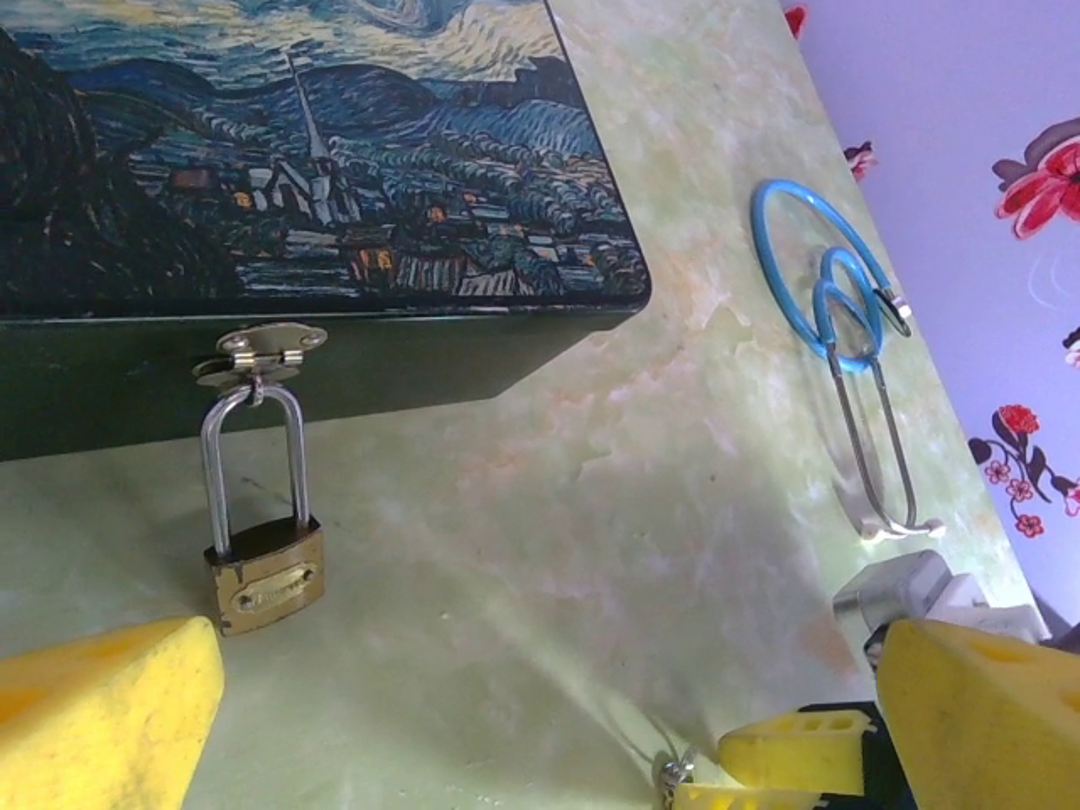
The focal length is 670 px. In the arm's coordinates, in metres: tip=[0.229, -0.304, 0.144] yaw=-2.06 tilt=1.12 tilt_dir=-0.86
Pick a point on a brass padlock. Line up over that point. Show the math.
Brass padlock: at (264, 566)
Going straight down, the gripper lands at: (273, 677)
Gap right in the image ≈ -0.015 m
Gap up in the image ≈ 0.025 m
Image right, in the arm's axes = (cos(yaw), sin(yaw)) = (cos(-2.06), sin(-2.06)) = (-0.470, -0.883)
Image up, in the arm's axes = (-sin(yaw), cos(yaw)) = (0.883, -0.470)
Move = gap right × image right + gap up × image up = -0.015 × (-0.470, -0.883) + 0.025 × (0.883, -0.470) = (0.029, 0.001) m
Goal = tip + move = (0.229, -0.304) + (0.029, 0.001) = (0.258, -0.303) m
Length of the move = √(0.029² + 0.001²) = 0.029 m
Lined up already (within 0.02 m)? 0.029 ≥ 0.02, so no
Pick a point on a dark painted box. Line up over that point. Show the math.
Dark painted box: at (380, 172)
Going straight down, the gripper lands at: (273, 677)
Gap right in the image ≈ -0.023 m, ignoring height (the point only appears right of the landing spot because of the viewpoint)
Gap up in the image ≈ 0.109 m
Image right, in the arm's axes = (cos(yaw), sin(yaw)) = (cos(-2.06), sin(-2.06)) = (-0.470, -0.883)
Image up, in the arm's axes = (-sin(yaw), cos(yaw)) = (0.883, -0.470)
Move = gap right × image right + gap up × image up = -0.023 × (-0.470, -0.883) + 0.109 × (0.883, -0.470) = (0.107, -0.031) m
Goal = tip + move = (0.229, -0.304) + (0.107, -0.031) = (0.336, -0.335) m
Length of the move = √(0.107² + (-0.031)²) = 0.111 m
Lined up already (within 0.02 m)? 0.111 ≥ 0.02, so no
